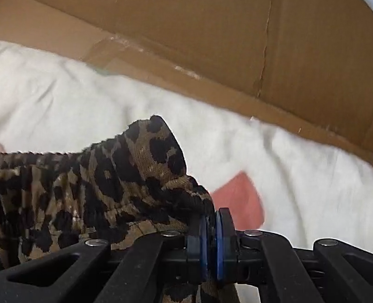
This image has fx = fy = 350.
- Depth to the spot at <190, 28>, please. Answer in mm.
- 347 mm
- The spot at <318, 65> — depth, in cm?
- 28.1 cm
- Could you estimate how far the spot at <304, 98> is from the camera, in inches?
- 12.5 in
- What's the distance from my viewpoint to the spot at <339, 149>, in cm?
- 31.4 cm
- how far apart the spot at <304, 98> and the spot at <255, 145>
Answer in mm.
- 73 mm
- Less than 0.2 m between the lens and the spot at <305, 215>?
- no
